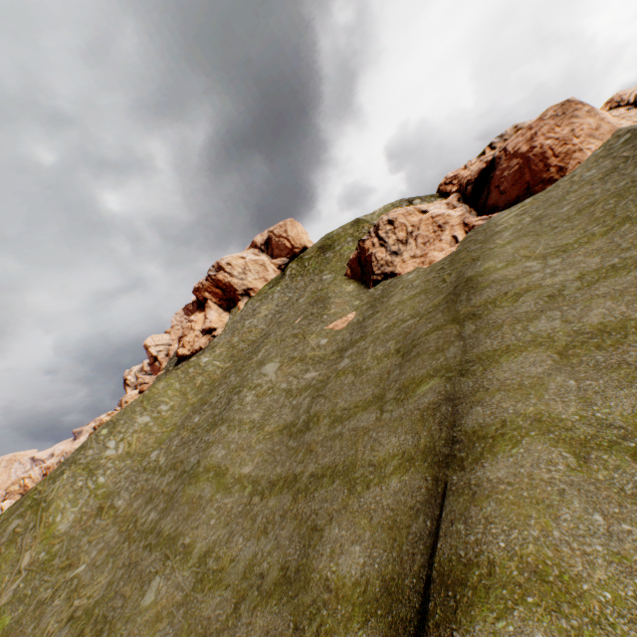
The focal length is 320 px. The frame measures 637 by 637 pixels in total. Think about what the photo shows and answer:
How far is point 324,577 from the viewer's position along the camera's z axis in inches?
301

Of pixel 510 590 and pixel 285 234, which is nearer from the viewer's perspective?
pixel 510 590

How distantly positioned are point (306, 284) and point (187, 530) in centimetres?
3625

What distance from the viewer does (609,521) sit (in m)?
4.62

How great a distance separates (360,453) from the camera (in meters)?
10.7

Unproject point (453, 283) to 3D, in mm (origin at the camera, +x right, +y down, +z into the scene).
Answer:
(7258, -1902, 17141)

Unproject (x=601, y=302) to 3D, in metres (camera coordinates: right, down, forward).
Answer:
(7.89, -0.46, 8.88)

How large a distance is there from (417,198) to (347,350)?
1589 inches

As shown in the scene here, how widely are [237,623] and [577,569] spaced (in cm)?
845

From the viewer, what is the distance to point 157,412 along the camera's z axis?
30328mm

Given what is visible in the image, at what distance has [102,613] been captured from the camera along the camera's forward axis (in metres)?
13.1

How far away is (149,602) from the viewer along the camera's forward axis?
38.3 feet

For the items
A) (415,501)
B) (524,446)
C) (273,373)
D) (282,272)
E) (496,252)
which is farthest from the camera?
(282,272)

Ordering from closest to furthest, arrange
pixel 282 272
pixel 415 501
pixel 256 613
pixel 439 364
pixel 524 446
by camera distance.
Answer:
pixel 524 446 < pixel 415 501 < pixel 256 613 < pixel 439 364 < pixel 282 272

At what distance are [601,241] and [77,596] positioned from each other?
90.6 feet

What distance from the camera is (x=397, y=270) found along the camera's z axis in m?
29.0

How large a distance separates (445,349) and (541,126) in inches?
835

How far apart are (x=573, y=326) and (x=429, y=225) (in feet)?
73.0

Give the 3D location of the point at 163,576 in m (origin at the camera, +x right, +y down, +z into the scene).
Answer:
(-6.03, 10.07, 12.41)

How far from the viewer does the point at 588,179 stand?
16.8 metres

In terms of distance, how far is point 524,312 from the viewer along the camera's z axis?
1057cm

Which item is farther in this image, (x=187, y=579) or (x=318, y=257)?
(x=318, y=257)

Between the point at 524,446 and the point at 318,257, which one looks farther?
the point at 318,257
